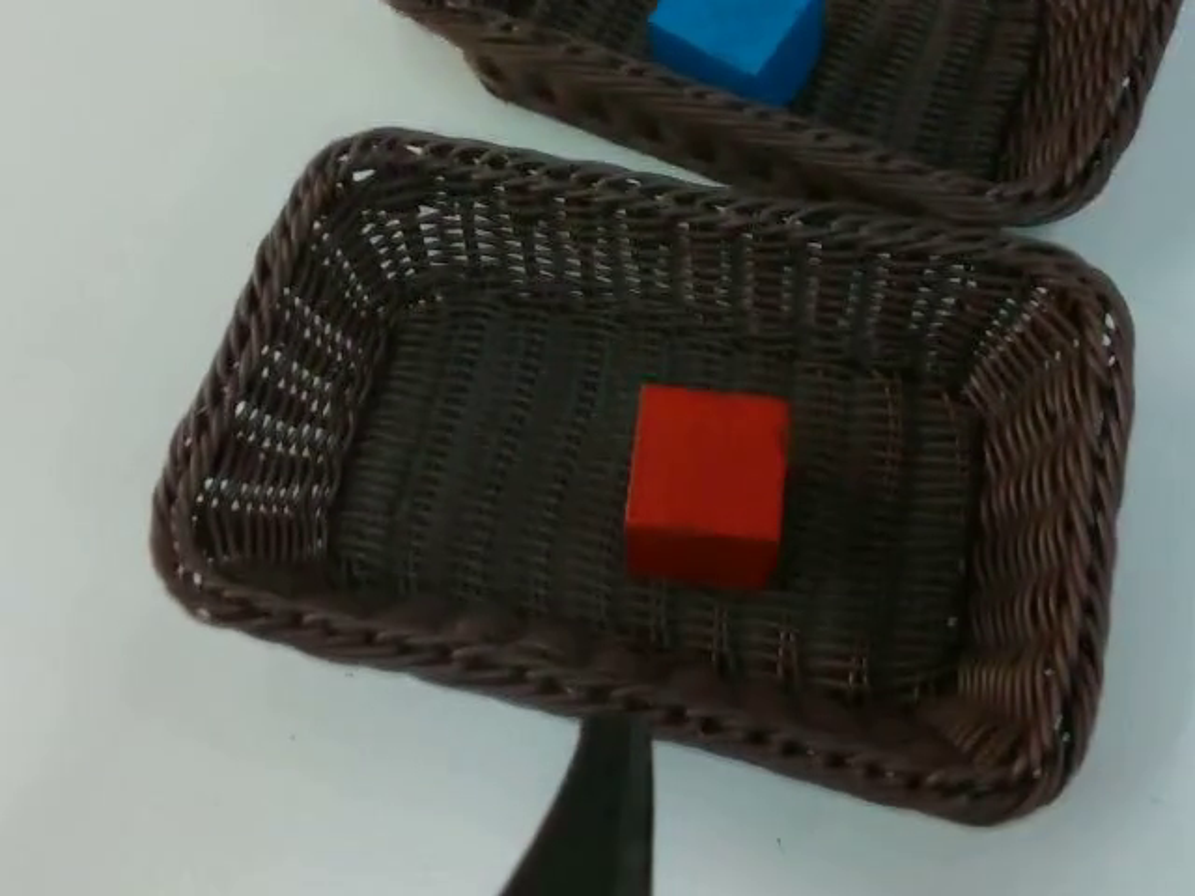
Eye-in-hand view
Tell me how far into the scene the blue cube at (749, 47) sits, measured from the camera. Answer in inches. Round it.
roughly 16 in
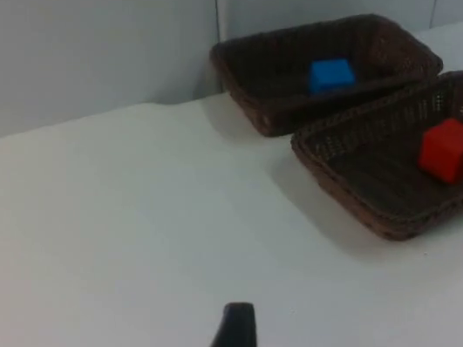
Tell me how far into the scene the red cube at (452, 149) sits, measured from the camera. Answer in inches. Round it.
roughly 23 in
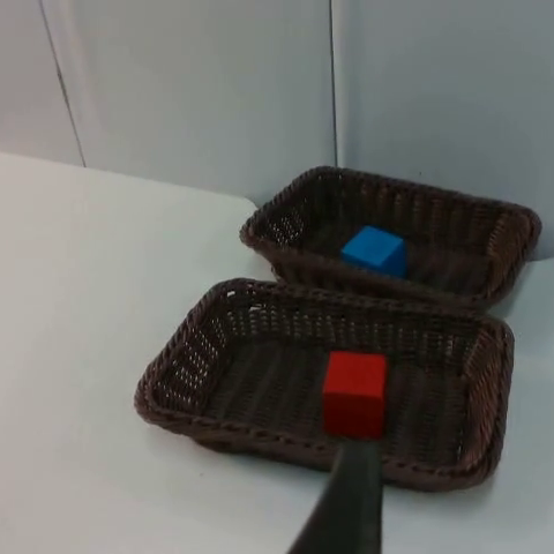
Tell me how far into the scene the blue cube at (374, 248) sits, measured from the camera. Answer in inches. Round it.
roughly 28 in
